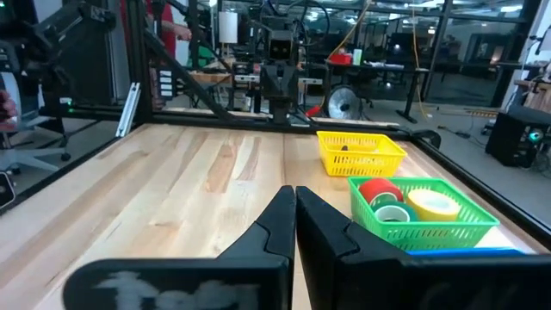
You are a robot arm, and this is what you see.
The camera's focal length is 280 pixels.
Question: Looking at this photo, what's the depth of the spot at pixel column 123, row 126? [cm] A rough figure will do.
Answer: 66

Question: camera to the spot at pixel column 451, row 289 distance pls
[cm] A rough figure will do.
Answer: 4

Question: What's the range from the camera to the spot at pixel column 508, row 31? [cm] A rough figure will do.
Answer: 418

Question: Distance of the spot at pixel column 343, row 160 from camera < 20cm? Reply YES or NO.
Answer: NO

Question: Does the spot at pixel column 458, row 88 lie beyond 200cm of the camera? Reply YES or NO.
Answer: YES

